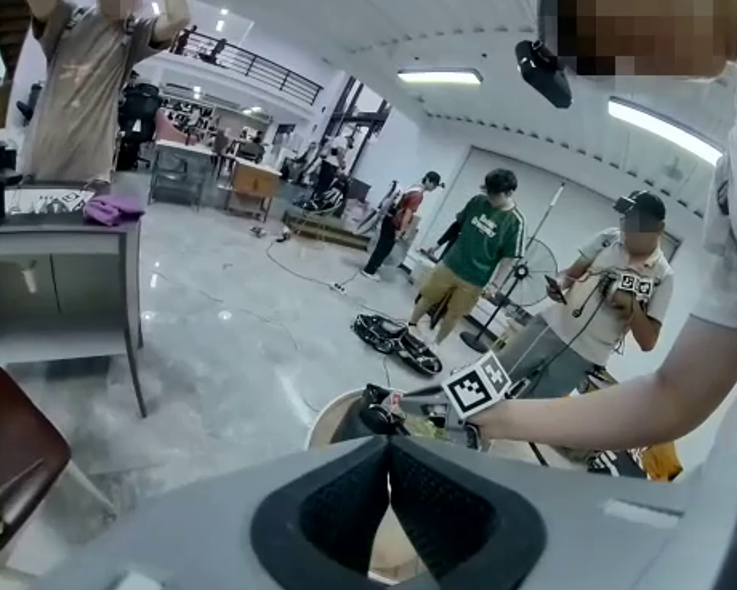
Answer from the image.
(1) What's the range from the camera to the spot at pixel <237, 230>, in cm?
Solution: 290.3 cm
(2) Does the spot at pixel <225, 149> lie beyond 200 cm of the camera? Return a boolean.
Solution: true
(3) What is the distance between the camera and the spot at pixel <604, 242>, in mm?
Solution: 920 mm
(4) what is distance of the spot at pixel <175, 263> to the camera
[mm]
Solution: 1719 mm
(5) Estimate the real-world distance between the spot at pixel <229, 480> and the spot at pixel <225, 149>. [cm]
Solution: 523.6 cm
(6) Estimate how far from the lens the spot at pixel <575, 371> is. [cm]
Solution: 91.9 cm
